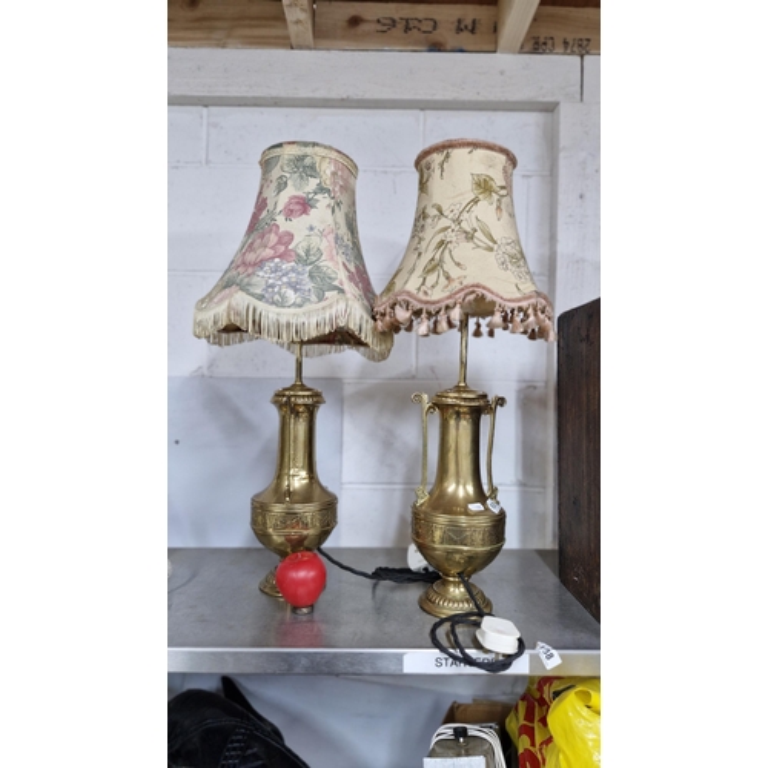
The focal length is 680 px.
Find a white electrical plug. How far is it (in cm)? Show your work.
Position in the image: (498, 635)
Edge pixels: (480, 625), (518, 645)
Apparent size = √((518 - 480)² + (645 - 625)²) = 43 px
Physical size ≈ 5.7 cm
Depth = focal length · physical size / apparent size = 680 · 5.7 / 43 = 90.1 cm
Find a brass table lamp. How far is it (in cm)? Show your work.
Position in the image: (443, 301)
Edge pixels: (452, 615), (466, 140)
Apparent size = √((466 - 452)² + (615 - 140)²) = 475 px
Physical size ≈ 66.3 cm
Depth = focal length · physical size / apparent size = 680 · 66.3 / 475 = 94.9 cm
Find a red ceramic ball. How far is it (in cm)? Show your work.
Position in the image: (301, 578)
Edge pixels: (298, 607), (303, 552)
Apparent size = √((303 - 298)² + (607 - 552)²) = 55 px
Physical size ≈ 8.1 cm
Depth = focal length · physical size / apparent size = 680 · 8.1 / 55 = 100.1 cm
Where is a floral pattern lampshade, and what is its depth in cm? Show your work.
Position in the image: (298, 263)
Edge pixels: (288, 349), (314, 143)
Apparent size = √((314 - 288)² + (349 - 143)²) = 208 px
Physical size ≈ 29.5 cm
Depth = focal length · physical size / apparent size = 680 · 29.5 / 208 = 96.4 cm
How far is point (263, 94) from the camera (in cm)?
135.3
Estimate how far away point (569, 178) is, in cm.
135.1
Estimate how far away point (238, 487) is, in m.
1.376
